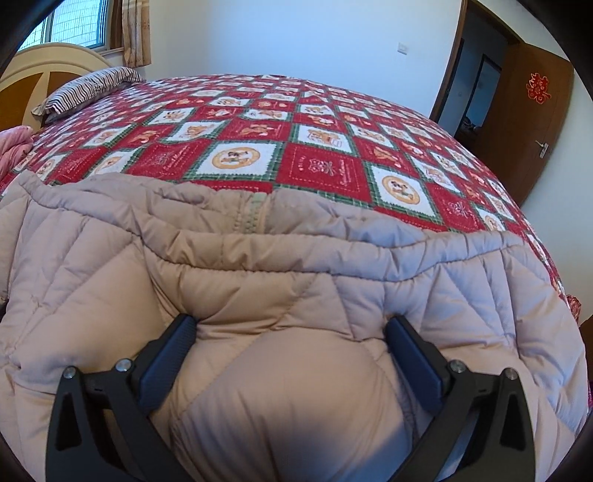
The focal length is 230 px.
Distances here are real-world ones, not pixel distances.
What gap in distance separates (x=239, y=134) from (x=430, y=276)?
29.1 centimetres

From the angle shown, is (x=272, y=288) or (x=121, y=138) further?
(x=121, y=138)

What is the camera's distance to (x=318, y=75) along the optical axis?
1397mm

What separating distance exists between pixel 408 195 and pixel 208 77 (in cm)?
100.5

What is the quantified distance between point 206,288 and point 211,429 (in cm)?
7.0

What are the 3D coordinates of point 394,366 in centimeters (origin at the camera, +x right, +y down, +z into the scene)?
(5.4, 5.8, 9.6)

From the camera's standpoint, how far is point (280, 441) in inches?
2.78

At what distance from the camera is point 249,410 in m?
0.07

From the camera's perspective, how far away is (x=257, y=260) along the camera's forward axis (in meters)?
0.12

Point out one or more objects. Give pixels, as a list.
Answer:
- brown door [534, 122]

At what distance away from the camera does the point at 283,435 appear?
2.81 inches

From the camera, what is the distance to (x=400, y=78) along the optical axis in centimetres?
131.5

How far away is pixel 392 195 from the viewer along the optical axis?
23.2 cm

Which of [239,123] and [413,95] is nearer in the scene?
[239,123]

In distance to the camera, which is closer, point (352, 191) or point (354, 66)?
point (352, 191)

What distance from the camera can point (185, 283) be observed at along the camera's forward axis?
11.2cm

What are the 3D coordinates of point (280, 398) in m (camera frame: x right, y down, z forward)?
(-0.003, 0.058, 0.078)

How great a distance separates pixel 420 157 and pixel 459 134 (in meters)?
3.72
